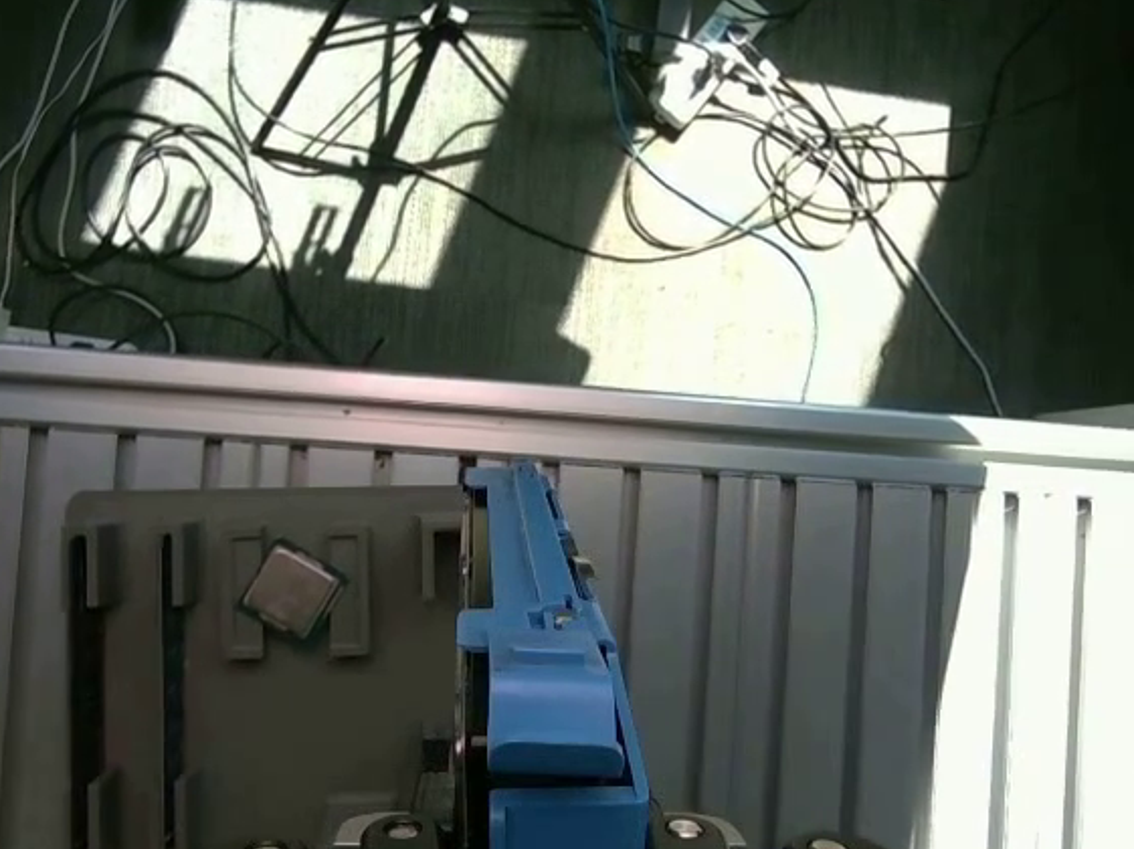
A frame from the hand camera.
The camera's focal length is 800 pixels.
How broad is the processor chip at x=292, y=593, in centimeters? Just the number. 3.5
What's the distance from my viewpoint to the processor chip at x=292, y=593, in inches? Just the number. 13.9
